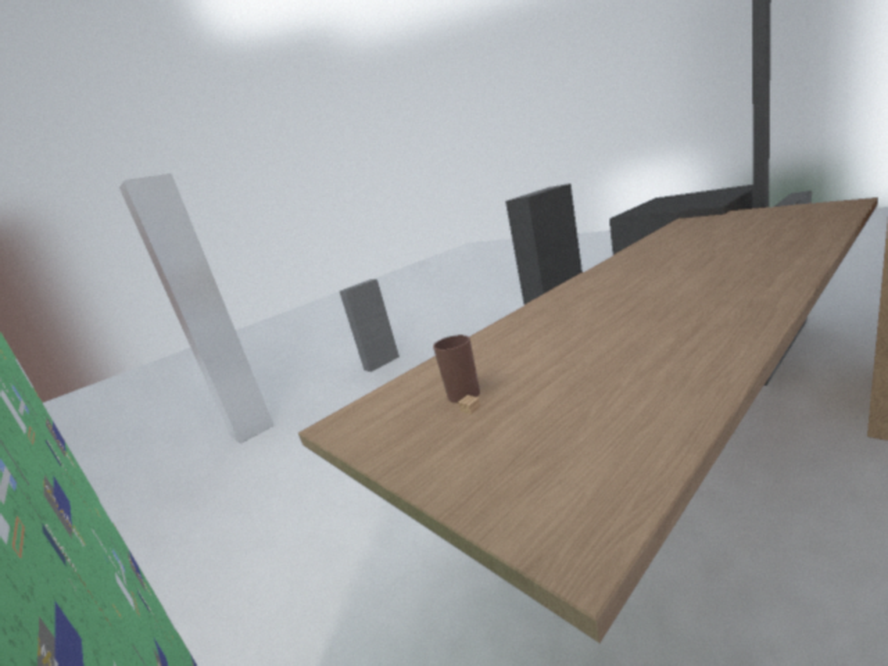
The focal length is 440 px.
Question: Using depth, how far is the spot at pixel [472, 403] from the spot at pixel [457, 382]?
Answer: 0.048 metres.

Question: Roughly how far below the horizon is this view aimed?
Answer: 18°.

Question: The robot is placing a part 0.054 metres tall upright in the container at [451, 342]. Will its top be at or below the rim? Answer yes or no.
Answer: Yes.

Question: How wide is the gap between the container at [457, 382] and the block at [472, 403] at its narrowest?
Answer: 0.010 metres.

